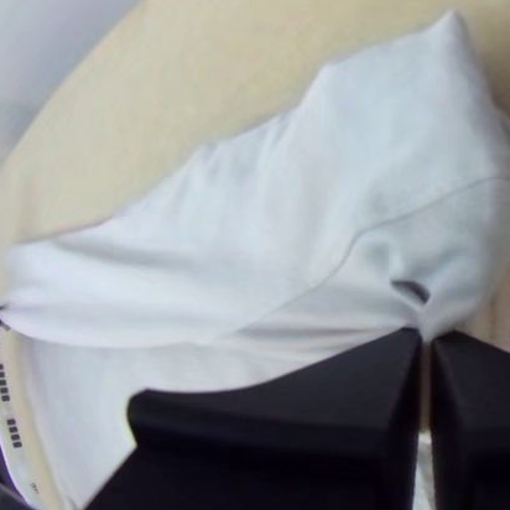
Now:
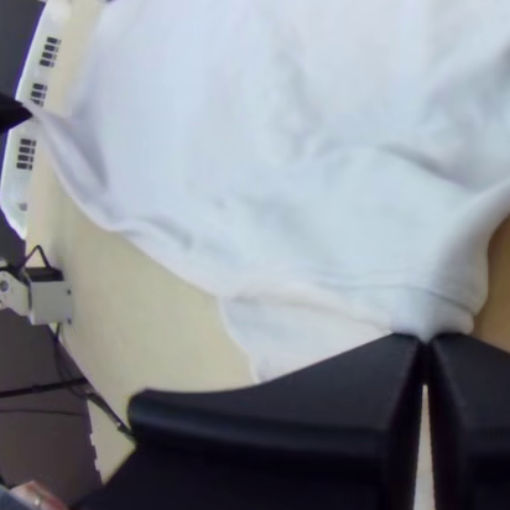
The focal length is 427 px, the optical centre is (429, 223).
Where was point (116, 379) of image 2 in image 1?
out of view
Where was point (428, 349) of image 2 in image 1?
on the gripper
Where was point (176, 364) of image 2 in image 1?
out of view
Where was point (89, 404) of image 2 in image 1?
out of view
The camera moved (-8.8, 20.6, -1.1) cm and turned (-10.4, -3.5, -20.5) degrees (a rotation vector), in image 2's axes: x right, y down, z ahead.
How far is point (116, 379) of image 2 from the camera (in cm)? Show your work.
Same point in image 1: out of view, so can't triangulate
Depth ≈ 33.3 cm
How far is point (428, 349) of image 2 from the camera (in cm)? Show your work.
Same point in image 1: it moves with the camera, so can't triangulate
Depth ≈ 9.2 cm
